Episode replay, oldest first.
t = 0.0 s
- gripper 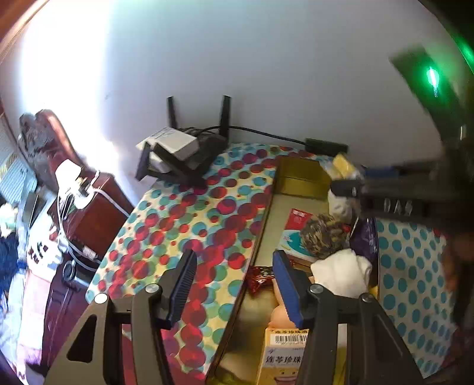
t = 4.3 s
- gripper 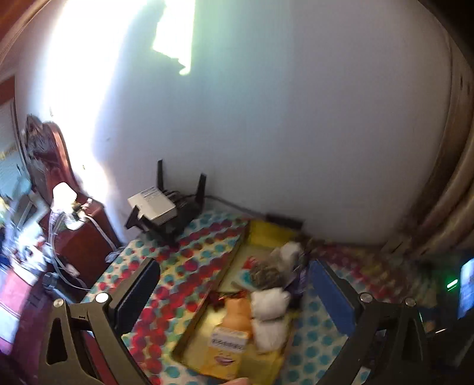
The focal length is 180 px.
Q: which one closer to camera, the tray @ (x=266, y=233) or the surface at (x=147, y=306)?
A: Closer: the surface at (x=147, y=306)
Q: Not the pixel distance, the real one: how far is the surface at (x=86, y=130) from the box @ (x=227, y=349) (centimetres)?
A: Approximately 89.0 centimeters.
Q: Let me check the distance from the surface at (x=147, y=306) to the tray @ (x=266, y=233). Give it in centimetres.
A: The distance is about 31.2 centimeters.
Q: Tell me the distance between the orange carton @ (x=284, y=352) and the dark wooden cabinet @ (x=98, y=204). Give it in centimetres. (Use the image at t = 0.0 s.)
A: My estimate is 90.5 centimeters.
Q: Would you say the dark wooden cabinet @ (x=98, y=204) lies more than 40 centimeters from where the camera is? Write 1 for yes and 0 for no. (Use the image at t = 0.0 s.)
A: 1
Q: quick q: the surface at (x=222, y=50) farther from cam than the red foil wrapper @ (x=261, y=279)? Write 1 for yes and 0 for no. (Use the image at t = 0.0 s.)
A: 1
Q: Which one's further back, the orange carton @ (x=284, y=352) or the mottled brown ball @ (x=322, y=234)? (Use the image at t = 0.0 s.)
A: The mottled brown ball lies farther out.
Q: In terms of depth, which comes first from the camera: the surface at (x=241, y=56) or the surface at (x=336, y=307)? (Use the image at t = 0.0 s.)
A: Looks like the surface at (x=336, y=307).
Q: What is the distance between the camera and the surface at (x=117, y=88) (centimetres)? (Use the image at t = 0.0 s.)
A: Somewhere near 37.9 centimeters.
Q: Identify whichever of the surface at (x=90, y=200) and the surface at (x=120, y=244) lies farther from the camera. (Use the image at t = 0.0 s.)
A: The surface at (x=90, y=200) sits farther back.
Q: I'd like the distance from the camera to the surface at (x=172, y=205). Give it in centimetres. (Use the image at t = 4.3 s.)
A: The depth is 42.2 centimeters.
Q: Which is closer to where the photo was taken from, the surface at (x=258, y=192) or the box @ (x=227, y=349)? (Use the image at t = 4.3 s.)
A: The box @ (x=227, y=349) is the nearer one.
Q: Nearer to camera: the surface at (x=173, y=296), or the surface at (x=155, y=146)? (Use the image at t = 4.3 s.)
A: The surface at (x=173, y=296) is nearer.
